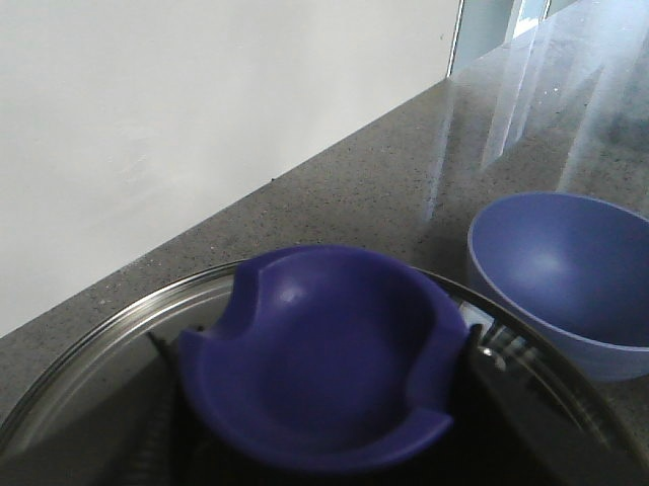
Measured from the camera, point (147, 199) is 39.2cm away.
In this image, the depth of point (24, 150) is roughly 30.3cm.
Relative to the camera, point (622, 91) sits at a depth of 71.1cm.
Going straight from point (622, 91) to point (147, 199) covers 66.3cm.
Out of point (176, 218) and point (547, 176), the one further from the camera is point (547, 176).
